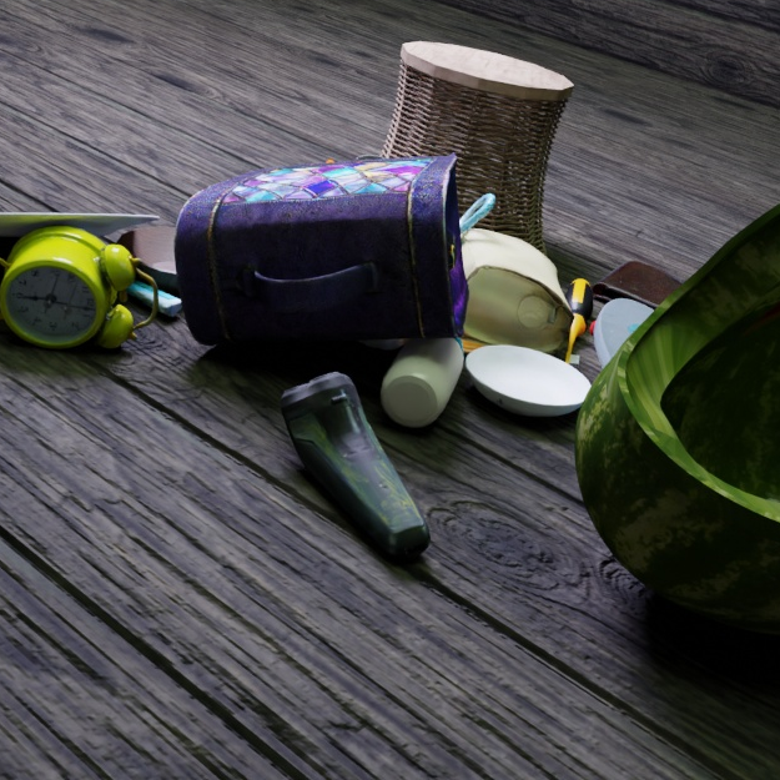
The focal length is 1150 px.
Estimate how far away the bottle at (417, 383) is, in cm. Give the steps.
Edges: (422, 339), (422, 428)
Actual size across the view: about 7.0 cm
Size in the image = 428 - 339 = 89 px
Depth = focal length * actual size / size in the image = 1150 * 7.0 / 89 = 90.4 cm
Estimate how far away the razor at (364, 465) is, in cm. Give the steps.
Edges: (309, 381), (401, 561)
Actual size across the view: about 12.8 cm
Size in the image = sqrt((401 - 309)^2 + (561 - 381)^2) = 202 px
Depth = focal length * actual size / size in the image = 1150 * 12.8 / 202 = 72.9 cm
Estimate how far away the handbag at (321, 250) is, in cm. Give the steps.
Edges: (174, 261), (462, 244)
Actual size across the view: about 22.4 cm
Size in the image = sqrt((462 - 174)^2 + (261 - 244)^2) = 289 px
Depth = focal length * actual size / size in the image = 1150 * 22.4 / 289 = 89.1 cm
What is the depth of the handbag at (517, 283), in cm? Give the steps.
Edges: (517, 238), (518, 346)
Actual size across the view: about 9.9 cm
Size in the image = sqrt((518 - 517)^2 + (346 - 238)^2) = 108 px
Depth = focal length * actual size / size in the image = 1150 * 9.9 / 108 = 105.4 cm
